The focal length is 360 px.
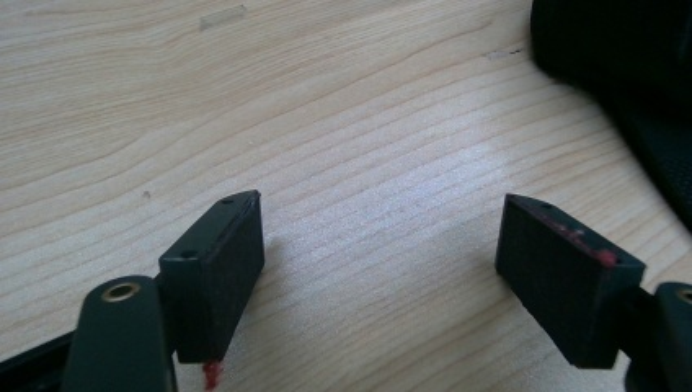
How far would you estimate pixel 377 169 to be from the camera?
0.123 metres

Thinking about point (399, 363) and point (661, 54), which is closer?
point (399, 363)

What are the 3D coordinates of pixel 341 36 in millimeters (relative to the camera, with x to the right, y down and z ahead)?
(-2, -70, 155)

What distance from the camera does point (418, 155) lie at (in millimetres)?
126

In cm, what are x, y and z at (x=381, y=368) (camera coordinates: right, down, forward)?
(0.9, 4.6, 9.4)

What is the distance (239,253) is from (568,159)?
0.116 m

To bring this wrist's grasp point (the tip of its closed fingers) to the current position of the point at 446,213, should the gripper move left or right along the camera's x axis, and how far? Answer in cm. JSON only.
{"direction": "right", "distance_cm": 2.3}

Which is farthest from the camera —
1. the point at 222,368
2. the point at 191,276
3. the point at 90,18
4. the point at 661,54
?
the point at 90,18

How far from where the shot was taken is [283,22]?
0.159 m

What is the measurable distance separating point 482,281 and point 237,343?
0.238 ft

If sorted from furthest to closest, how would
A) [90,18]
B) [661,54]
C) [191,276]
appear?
[90,18] > [661,54] > [191,276]

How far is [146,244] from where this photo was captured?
0.358 feet

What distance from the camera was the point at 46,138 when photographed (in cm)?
12.8

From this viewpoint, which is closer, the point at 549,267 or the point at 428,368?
the point at 549,267

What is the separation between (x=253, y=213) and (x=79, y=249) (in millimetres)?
65

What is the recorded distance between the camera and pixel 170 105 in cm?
13.5

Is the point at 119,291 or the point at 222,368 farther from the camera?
the point at 222,368

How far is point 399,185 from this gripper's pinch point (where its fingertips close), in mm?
15

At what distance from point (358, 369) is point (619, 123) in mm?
131

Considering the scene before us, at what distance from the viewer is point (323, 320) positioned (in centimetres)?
10.0

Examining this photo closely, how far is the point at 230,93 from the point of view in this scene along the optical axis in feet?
0.454

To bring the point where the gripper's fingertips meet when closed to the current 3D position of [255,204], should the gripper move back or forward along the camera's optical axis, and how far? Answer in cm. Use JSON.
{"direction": "back", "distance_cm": 2.7}

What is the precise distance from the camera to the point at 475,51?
0.151m

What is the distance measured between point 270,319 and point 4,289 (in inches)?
3.06

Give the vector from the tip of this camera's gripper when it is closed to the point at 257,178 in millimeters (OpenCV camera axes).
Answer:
(-40, -13, 8)

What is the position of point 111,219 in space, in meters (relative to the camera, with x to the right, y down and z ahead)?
(-0.075, 0.007, 0.113)

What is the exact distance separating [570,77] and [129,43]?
0.612ft
